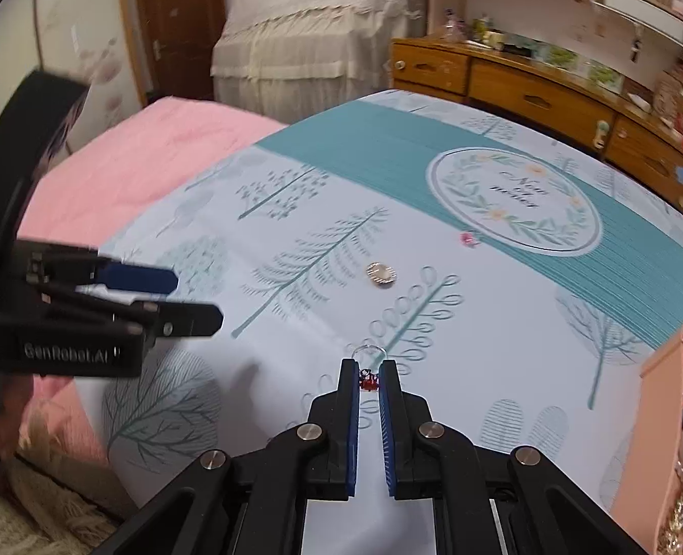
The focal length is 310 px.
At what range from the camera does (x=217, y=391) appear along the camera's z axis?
0.549 feet

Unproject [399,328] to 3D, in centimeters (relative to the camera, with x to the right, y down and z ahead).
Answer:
(3.5, 3.1, 18.7)

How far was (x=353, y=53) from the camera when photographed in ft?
3.33

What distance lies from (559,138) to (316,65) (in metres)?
1.03

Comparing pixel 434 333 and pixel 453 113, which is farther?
pixel 453 113

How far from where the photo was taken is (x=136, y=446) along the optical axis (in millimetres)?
139

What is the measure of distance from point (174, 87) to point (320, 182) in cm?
305.3

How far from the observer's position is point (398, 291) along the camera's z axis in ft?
0.68

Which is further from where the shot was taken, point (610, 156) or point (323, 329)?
point (610, 156)

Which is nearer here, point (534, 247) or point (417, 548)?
point (417, 548)

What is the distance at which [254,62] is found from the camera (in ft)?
4.67

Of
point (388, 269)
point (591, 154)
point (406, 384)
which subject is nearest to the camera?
point (406, 384)

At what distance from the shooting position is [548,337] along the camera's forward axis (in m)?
0.17

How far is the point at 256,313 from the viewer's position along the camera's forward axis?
204 mm

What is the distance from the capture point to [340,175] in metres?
0.32

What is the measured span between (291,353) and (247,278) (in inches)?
2.93

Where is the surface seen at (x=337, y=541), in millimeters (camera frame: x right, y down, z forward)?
(-5, 125, 108)

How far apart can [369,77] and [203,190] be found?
44.15 inches

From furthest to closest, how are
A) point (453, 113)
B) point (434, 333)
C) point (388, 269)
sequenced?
point (453, 113) → point (388, 269) → point (434, 333)

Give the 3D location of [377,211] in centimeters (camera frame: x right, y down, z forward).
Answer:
(3.1, -5.7, 26.7)

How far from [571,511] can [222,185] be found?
0.38m

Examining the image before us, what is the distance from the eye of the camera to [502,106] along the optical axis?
815 millimetres

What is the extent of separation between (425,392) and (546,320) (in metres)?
0.10
